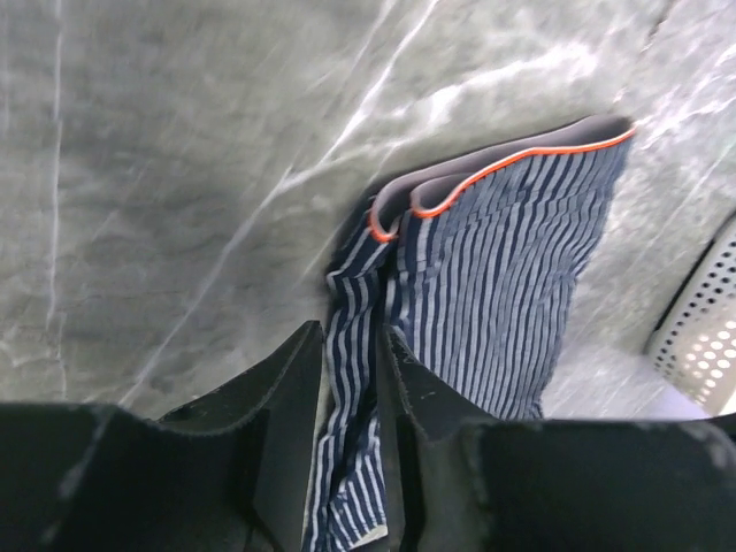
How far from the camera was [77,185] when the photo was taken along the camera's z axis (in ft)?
0.348

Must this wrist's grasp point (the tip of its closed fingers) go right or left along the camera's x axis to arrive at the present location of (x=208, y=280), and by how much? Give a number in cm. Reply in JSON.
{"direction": "left", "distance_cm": 4.3}

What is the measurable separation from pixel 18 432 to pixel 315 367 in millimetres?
110

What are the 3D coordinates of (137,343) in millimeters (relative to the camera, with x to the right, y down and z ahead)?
(-69, 19, 134)

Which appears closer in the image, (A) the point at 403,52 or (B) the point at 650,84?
(A) the point at 403,52

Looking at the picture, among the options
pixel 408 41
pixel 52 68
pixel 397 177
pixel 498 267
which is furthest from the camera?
pixel 498 267

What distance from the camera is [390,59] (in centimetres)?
13.9

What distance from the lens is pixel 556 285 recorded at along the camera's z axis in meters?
0.263

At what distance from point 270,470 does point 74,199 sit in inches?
3.14

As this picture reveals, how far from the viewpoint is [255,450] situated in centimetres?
6.9

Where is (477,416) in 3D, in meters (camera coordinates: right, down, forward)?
(0.019, 0.024, 0.077)

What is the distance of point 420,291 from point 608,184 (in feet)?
0.410

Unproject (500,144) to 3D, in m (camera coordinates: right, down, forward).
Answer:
(0.056, -0.056, 0.188)

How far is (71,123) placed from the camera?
100 mm

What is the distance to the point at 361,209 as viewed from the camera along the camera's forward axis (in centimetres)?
16.1

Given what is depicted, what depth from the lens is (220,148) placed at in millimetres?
122

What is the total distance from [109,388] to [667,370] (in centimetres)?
51.8

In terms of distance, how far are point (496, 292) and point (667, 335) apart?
0.327m

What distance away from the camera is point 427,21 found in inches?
5.49

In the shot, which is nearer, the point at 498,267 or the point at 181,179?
the point at 181,179

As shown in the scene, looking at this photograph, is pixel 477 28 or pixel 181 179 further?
pixel 477 28

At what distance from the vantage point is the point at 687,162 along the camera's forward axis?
313mm

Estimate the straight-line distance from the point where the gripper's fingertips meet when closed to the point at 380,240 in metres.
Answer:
0.035

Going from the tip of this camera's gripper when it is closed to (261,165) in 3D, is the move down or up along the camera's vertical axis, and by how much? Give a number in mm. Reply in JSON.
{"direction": "up", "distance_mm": 51}

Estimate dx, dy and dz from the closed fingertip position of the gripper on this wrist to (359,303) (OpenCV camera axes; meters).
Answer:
(0.003, -0.008, 0.028)

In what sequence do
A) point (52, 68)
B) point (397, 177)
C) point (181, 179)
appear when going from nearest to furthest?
point (52, 68) → point (181, 179) → point (397, 177)
